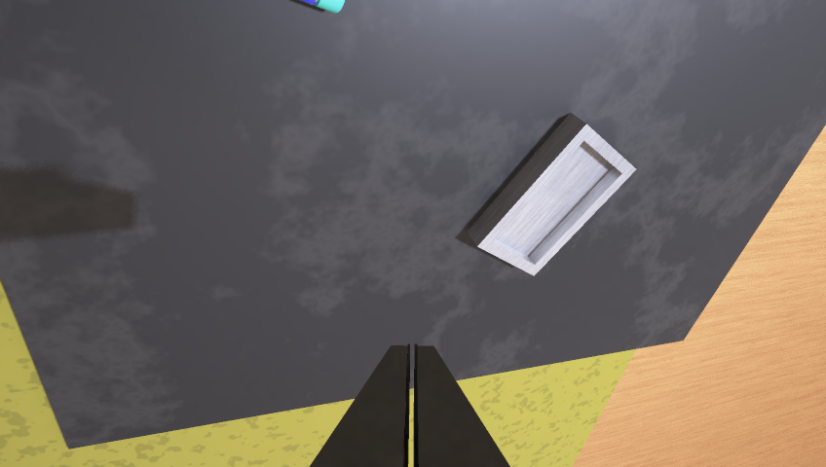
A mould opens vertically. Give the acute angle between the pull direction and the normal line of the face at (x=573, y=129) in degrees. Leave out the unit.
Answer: 89
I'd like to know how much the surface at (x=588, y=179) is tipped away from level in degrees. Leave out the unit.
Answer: 0
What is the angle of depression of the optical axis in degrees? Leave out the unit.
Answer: 49
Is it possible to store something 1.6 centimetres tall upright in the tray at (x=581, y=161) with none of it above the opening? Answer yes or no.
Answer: no
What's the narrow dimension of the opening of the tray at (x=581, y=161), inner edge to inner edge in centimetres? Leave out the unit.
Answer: 4.1
